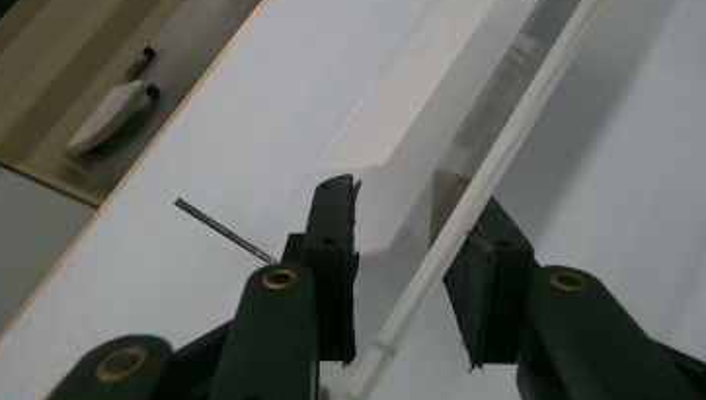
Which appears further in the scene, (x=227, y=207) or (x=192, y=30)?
(x=192, y=30)

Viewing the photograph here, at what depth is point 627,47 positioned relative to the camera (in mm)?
246

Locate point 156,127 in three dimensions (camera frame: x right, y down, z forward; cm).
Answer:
(-77.6, -28.6, 167.1)

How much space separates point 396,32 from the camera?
1.139 ft

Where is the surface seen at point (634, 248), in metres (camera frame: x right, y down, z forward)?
(0.133, 0.023, 0.199)

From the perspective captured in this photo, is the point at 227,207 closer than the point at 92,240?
Yes

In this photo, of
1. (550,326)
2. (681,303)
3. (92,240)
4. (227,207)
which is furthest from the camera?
(92,240)

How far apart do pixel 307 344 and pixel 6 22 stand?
1408 mm

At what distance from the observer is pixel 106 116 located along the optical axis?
1679 mm

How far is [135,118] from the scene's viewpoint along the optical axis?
5.862 ft

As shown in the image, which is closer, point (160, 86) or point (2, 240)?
point (2, 240)

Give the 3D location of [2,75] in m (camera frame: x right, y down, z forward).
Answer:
(-0.911, -0.325, 1.091)

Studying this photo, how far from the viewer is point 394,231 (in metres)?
0.26

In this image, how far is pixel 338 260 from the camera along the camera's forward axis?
0.08m

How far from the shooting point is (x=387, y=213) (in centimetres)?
26.9

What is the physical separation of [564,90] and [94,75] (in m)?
1.37

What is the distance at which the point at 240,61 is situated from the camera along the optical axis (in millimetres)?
439

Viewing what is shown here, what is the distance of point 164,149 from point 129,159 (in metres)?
1.41

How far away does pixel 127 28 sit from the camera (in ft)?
4.14

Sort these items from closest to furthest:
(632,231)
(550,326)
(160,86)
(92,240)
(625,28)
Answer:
(550,326), (632,231), (625,28), (92,240), (160,86)

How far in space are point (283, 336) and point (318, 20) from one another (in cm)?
39.9

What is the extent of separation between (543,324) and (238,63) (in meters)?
0.43

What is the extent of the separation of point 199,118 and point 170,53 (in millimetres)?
1743
